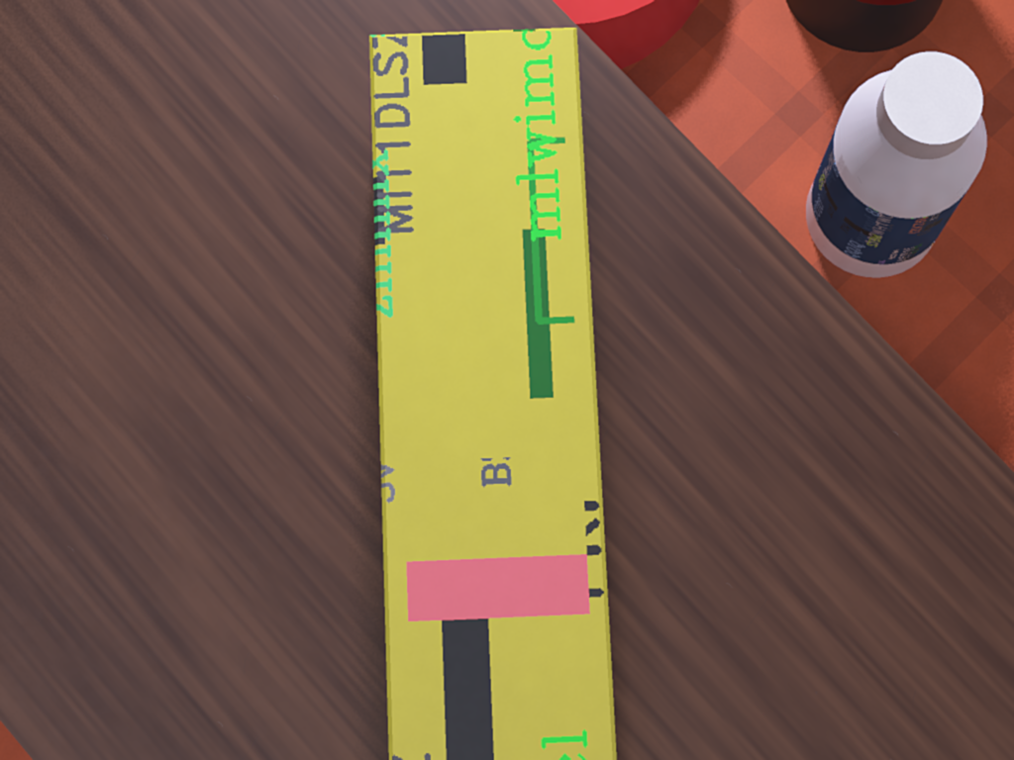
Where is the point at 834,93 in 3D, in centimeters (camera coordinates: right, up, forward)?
(11.7, 10.3, 73.9)

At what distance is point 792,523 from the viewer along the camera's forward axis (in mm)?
446

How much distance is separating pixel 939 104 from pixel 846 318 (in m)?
0.188

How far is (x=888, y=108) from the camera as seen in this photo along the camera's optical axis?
623mm

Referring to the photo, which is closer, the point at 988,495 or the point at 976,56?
the point at 988,495

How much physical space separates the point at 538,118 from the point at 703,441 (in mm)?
80

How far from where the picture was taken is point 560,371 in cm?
41.5

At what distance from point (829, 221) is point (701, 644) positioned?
0.943 ft

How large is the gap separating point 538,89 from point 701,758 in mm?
144

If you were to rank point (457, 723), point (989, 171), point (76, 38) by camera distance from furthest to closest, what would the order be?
point (989, 171), point (76, 38), point (457, 723)

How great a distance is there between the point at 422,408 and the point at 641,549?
64mm

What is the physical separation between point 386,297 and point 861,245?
312 mm

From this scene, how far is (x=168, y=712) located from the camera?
43.6 centimetres

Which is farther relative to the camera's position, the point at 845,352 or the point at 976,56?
the point at 976,56

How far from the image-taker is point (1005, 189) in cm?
73.0

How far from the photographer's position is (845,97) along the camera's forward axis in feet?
2.422

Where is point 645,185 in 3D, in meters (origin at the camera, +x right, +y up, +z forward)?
(0.031, 0.044, 0.466)

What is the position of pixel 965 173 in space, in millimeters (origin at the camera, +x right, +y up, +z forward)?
(144, 65, 647)

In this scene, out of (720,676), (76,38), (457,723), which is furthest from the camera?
(76,38)

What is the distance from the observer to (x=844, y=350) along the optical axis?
1.497 feet

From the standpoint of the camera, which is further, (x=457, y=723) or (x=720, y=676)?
(x=720, y=676)

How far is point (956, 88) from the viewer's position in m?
0.625

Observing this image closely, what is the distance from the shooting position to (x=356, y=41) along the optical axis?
1.558ft
